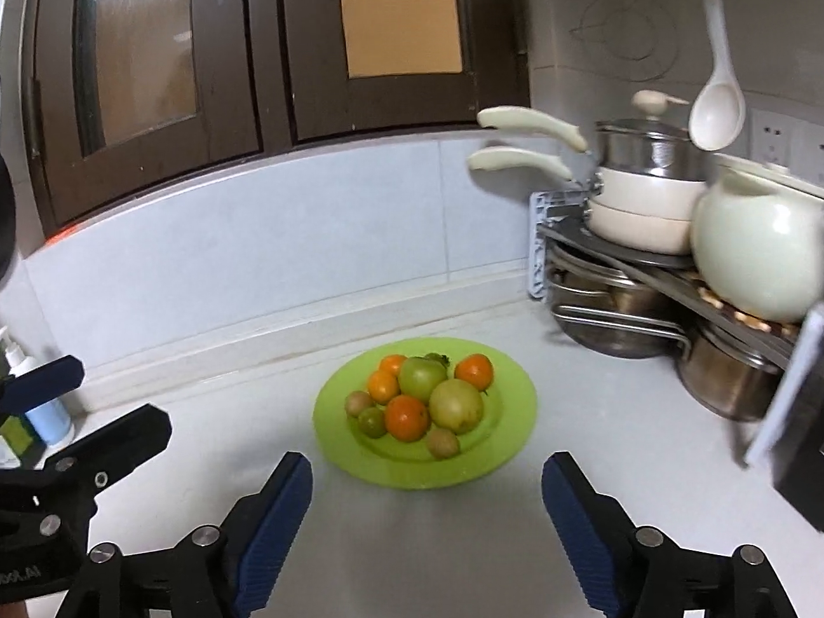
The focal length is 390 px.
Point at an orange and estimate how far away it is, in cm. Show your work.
Location: (408, 421)
Endpoints: (385, 411), (429, 427)
Span in pixels = √((429 - 385)² + (427 - 411)²) = 47 px
Real span ≈ 4.2 cm
Distance from the camera = focal length · real span / span in pixels = 390 · 4.2 / 47 = 34.9 cm
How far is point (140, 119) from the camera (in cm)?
35.1
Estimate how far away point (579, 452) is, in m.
0.333
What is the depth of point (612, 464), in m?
0.315
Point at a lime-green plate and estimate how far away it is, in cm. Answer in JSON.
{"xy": [384, 461], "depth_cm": 33.1}
